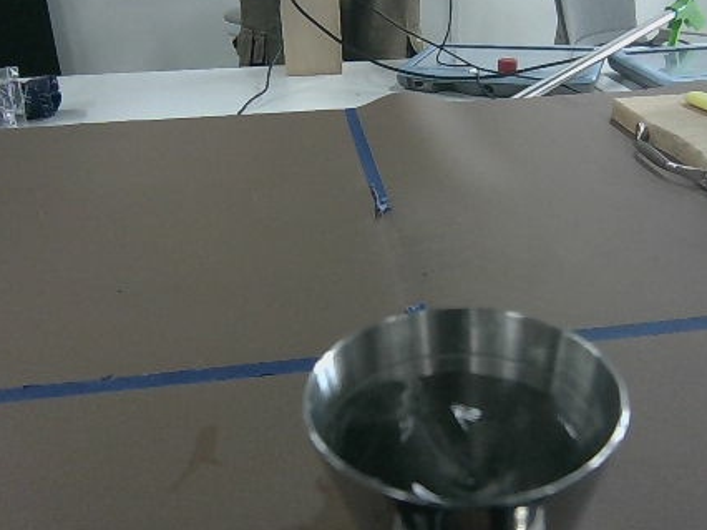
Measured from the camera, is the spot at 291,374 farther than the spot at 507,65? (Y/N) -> N
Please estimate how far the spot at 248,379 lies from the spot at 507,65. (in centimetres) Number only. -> 85.7
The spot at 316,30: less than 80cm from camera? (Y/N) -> N
